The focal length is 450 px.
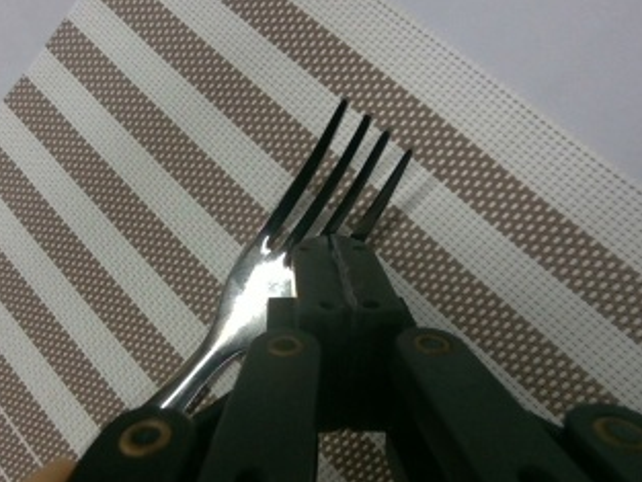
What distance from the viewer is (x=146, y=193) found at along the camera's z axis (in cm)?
12.4

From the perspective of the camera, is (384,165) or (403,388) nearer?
(403,388)

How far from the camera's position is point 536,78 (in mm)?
107

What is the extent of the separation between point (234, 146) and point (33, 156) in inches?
2.68

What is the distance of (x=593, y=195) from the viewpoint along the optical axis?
0.102m

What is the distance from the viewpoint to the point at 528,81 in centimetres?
10.7

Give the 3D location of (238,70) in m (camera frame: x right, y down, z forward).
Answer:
(-0.023, -0.047, 0.121)

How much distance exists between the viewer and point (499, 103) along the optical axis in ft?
0.353

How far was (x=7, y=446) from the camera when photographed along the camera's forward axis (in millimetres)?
129

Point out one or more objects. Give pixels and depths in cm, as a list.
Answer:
- metal fork (310, 216): 9.6 cm

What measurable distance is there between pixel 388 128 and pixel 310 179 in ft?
0.076

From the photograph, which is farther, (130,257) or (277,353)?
(130,257)

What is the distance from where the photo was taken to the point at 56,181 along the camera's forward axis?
0.430ft

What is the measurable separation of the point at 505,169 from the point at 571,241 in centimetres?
2.1

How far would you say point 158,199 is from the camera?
0.123 meters

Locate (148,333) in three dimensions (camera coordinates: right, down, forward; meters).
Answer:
(-0.048, 0.026, 0.121)

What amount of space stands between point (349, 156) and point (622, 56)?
0.065m

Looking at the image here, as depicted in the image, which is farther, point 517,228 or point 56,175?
point 56,175
